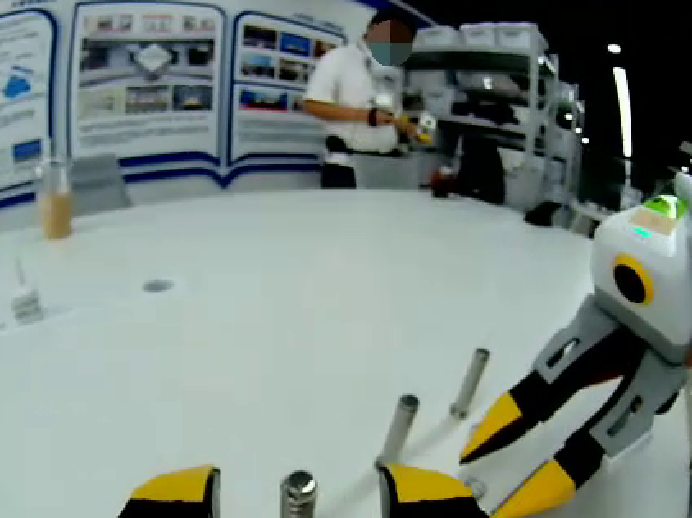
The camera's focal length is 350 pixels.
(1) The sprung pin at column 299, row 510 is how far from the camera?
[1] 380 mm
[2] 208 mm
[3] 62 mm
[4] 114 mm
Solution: [4]
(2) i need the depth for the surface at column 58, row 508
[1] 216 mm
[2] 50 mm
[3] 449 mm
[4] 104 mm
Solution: [4]
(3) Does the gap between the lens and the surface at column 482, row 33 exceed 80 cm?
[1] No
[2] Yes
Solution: [2]
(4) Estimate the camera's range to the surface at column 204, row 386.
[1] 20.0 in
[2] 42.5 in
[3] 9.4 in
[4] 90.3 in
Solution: [3]
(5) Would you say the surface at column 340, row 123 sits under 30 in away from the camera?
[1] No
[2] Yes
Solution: [1]
